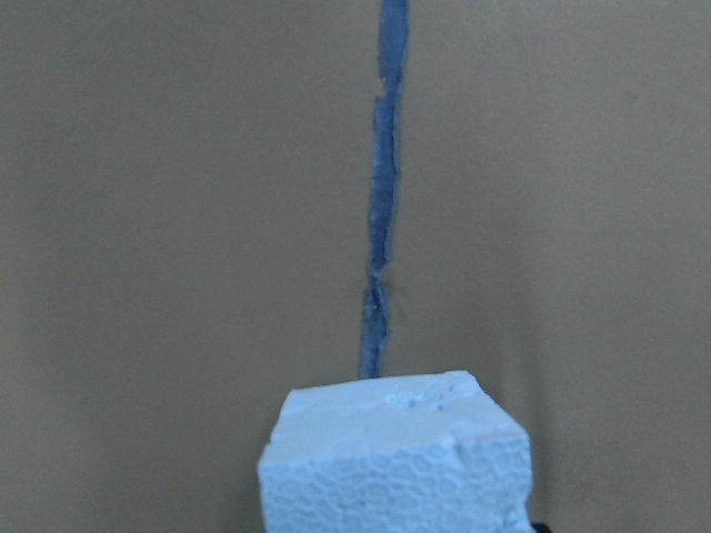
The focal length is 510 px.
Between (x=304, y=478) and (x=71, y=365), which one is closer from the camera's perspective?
(x=304, y=478)

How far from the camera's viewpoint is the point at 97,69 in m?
0.17

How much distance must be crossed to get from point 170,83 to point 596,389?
0.18m

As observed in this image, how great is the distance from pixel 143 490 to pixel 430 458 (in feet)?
0.38

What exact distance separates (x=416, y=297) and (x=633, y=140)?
0.09 meters

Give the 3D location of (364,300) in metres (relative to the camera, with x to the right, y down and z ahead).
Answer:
(0.003, 0.012, 0.174)

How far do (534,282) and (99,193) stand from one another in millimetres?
151

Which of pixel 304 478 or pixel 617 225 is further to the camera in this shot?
pixel 617 225

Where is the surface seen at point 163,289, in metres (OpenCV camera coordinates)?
(-0.066, 0.008, 0.175)

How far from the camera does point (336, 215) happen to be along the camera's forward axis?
17.4 centimetres

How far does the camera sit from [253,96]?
172mm

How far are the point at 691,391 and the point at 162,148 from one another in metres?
0.20

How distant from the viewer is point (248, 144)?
6.80 inches

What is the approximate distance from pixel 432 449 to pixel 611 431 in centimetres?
9.8

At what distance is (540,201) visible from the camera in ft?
0.57

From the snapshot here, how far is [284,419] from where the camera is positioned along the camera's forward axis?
0.460 ft

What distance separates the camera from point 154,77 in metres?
0.17

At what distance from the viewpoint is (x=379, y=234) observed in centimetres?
17.3

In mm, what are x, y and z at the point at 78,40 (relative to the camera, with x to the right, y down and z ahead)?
(-93, -75, 171)

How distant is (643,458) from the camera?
0.18m

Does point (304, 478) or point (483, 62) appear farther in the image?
point (483, 62)
